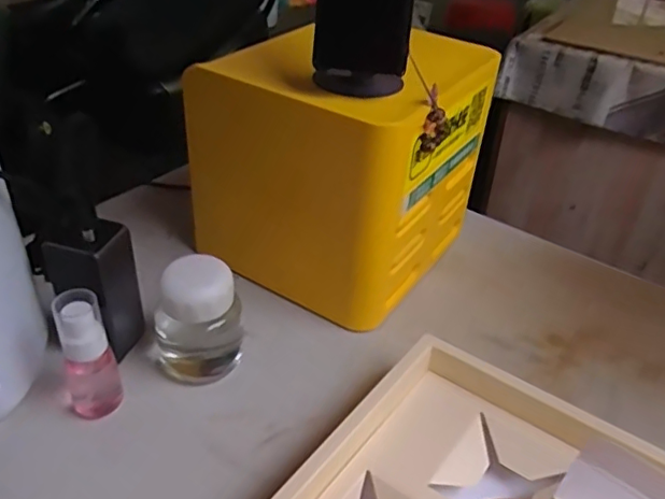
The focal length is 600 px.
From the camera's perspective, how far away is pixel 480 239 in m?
0.76

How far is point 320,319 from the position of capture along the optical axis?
0.62 metres

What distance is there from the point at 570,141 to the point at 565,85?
0.522 feet

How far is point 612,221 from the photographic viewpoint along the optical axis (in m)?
1.69

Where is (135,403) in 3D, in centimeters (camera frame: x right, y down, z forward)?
(-17.1, 13.4, 51.8)

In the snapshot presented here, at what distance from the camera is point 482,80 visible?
601 millimetres

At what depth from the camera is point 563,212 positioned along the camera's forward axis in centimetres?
176.3

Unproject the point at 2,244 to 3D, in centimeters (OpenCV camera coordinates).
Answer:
(-25.1, -0.4, 45.6)

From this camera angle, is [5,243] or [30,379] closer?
[5,243]

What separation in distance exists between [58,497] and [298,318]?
0.27 m

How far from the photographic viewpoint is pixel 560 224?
1.78 meters

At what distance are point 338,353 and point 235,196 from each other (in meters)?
0.19

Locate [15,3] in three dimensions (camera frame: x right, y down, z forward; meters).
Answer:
(-0.998, -0.774, 1.885)

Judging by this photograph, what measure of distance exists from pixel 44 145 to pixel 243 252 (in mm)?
780

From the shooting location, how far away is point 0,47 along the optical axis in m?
1.09

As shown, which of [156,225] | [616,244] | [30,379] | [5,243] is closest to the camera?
[5,243]

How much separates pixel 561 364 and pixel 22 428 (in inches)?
19.23

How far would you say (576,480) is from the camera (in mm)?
261

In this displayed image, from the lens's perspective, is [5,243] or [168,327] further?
[168,327]

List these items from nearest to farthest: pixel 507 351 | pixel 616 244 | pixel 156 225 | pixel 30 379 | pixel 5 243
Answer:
1. pixel 5 243
2. pixel 30 379
3. pixel 507 351
4. pixel 156 225
5. pixel 616 244

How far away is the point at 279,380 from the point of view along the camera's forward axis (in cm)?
54.6

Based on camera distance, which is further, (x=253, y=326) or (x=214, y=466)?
(x=253, y=326)

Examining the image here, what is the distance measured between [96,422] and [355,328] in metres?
0.25
